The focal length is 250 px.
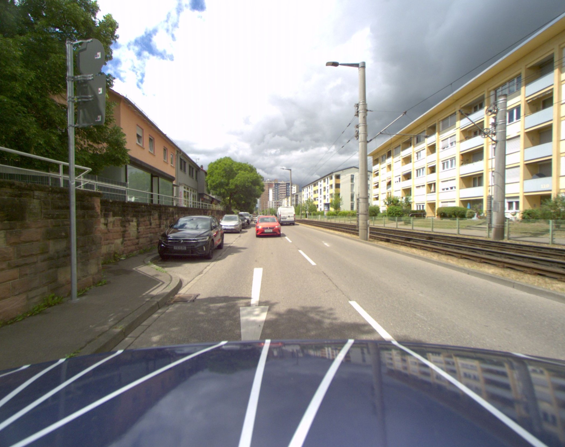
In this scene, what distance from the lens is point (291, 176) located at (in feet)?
146

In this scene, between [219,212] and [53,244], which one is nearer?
[53,244]

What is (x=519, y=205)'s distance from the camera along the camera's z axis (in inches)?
906

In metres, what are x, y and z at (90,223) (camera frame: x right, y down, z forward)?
(-3.67, 0.00, 4.46)

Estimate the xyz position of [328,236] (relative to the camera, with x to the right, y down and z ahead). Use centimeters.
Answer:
(312, 86, 1724)

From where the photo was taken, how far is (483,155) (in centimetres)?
2746

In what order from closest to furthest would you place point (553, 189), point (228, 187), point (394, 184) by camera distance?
point (553, 189) → point (228, 187) → point (394, 184)

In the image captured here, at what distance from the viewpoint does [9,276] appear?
3.02m

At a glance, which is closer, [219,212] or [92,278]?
[92,278]

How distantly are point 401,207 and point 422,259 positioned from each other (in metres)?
30.0

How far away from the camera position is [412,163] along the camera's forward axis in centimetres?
4003

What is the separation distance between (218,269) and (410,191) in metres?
43.0

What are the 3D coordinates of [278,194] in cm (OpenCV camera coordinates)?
(-158, -913, 7608)

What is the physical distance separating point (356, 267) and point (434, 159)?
3364 cm

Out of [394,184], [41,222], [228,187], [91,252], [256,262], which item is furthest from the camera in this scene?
[394,184]

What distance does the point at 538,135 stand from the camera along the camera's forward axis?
21498 millimetres

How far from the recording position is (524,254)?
397 inches

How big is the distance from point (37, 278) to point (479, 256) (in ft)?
43.6

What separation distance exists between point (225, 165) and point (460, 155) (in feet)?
90.0

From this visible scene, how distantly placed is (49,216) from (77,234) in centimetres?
66

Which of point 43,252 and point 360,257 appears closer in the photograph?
point 43,252

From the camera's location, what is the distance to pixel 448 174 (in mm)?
31729

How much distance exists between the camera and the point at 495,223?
1410 cm
